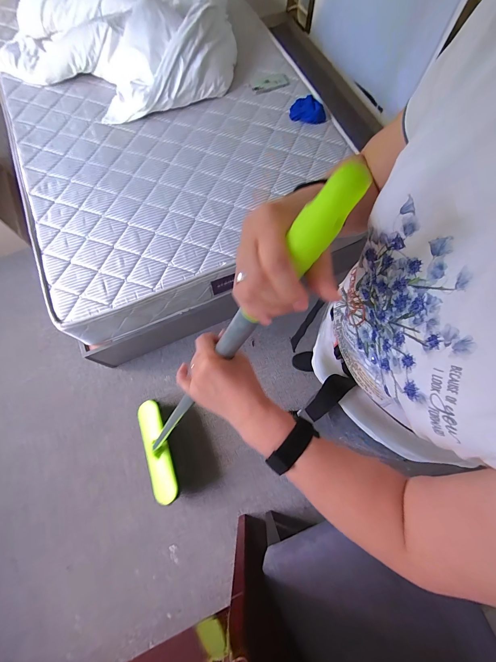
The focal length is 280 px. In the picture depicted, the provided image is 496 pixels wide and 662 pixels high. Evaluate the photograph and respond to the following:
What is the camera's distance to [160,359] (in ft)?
4.200

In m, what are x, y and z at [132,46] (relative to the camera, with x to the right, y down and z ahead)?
(-0.422, -1.034, 1.008)

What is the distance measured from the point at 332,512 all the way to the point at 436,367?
17.8 cm

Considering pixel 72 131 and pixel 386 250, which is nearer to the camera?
pixel 386 250

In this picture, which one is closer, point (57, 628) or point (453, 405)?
point (453, 405)

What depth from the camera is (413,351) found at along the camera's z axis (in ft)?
0.687

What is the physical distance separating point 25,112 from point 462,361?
1724mm

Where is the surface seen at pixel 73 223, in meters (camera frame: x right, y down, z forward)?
(-0.636, -0.392, 1.010)

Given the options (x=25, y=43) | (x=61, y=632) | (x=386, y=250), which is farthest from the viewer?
(x=25, y=43)

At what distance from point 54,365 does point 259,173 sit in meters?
1.265

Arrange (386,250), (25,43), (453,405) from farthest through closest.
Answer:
(25,43) > (386,250) > (453,405)

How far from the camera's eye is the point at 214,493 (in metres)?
1.128

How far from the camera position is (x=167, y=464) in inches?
40.64

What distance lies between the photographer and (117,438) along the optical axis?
1220 mm

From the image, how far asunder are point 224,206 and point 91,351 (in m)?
0.753

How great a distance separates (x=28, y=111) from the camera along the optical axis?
1157 mm

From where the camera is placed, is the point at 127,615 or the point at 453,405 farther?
the point at 127,615

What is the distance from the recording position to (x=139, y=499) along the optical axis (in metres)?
1.140

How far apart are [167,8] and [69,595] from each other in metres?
2.297

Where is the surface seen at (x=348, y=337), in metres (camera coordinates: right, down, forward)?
(0.118, 0.008, 0.326)

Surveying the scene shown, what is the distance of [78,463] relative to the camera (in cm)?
119.0

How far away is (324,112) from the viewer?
1167 mm

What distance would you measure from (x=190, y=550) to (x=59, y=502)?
577 mm
